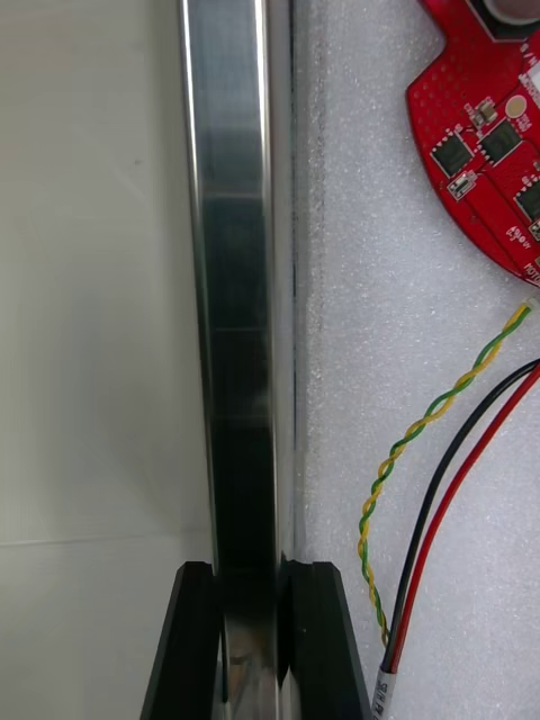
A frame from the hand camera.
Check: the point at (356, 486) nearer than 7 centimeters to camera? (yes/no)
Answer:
No
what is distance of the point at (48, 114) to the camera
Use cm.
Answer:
Approximately 8.5 centimeters
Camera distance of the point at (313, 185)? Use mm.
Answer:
Approximately 86 millimeters
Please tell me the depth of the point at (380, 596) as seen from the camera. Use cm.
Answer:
Approximately 11.4 centimeters
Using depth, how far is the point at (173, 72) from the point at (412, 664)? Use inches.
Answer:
Approximately 6.0 inches
